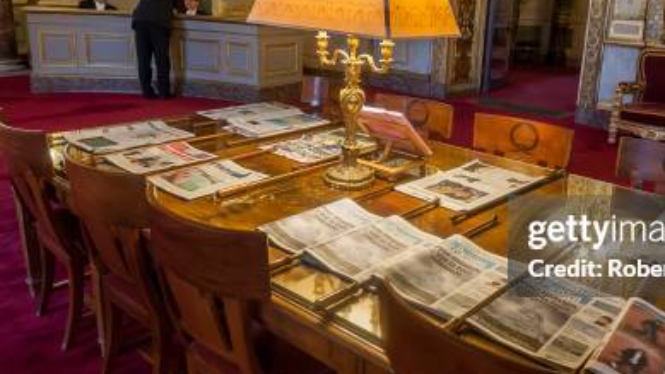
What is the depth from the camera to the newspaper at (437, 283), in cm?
122.9
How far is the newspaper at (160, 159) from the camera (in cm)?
193.1
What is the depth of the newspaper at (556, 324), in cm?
109.6
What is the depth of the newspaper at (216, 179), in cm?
175.2
